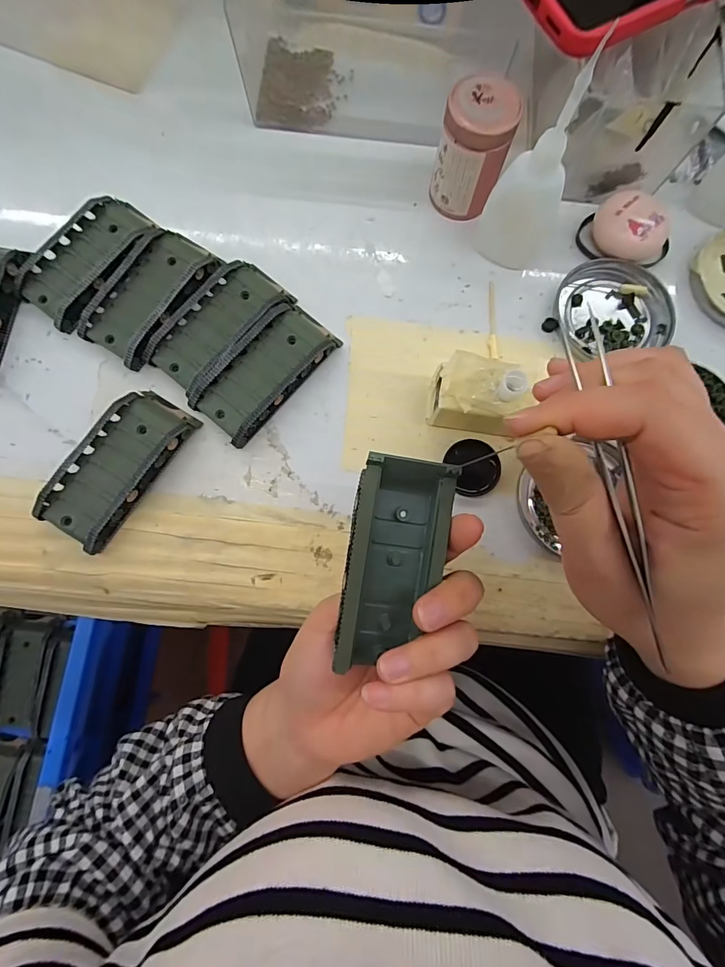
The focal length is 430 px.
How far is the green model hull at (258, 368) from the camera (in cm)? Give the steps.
Edges: (316, 321), (217, 426)
Actual size ≈ 9.3 cm
Size in pixels = √((316 - 217)² + (426 - 321)²) = 144 px
Distance = focal length × actual size / size in pixels = 430 × 9.3 / 144 = 27.8 cm
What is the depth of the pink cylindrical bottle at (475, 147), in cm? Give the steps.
Edges: (491, 75), (460, 220)
Actual size ≈ 9.8 cm
Size in pixels = √((491 - 460)² + (220 - 75)²) = 148 px
Distance = focal length × actual size / size in pixels = 430 × 9.8 / 148 = 28.5 cm
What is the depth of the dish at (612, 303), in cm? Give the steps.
Edges: (552, 309), (675, 309)
Actual size ≈ 8.5 cm
Size in pixels = 675 - 552 = 123 px
Distance = focal length × actual size / size in pixels = 430 × 8.5 / 123 = 29.7 cm
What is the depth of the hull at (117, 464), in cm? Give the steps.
Edges: (168, 401), (63, 533)
Actual size ≈ 10.1 cm
Size in pixels = √((168 - 63)² + (533 - 401)²) = 169 px
Distance = focal length × actual size / size in pixels = 430 × 10.1 / 169 = 25.7 cm
